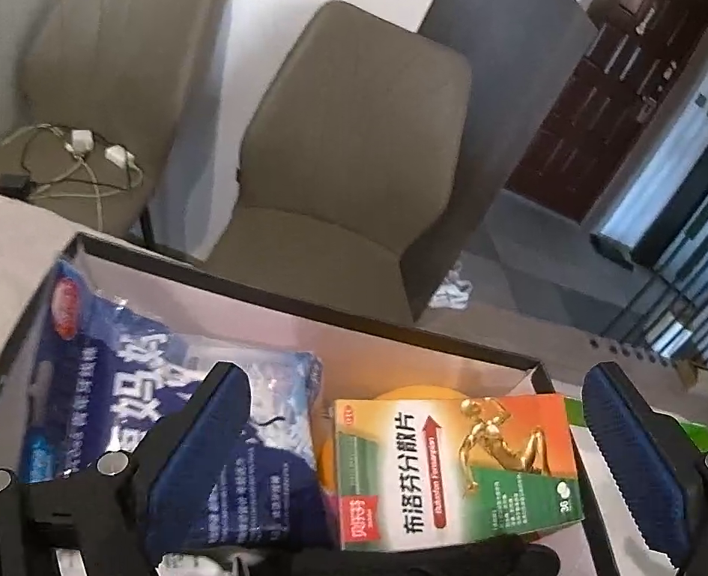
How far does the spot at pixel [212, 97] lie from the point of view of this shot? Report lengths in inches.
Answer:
40.6 inches.
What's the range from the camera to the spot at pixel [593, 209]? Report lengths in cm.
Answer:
305.7 centimeters.
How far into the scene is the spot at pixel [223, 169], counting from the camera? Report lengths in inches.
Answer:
46.0 inches.
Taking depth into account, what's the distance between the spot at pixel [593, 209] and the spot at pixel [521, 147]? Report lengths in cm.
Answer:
238.1 centimeters.
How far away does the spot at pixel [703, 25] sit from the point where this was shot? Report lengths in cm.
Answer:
207.6 centimeters.
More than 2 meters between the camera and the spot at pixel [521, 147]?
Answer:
No.
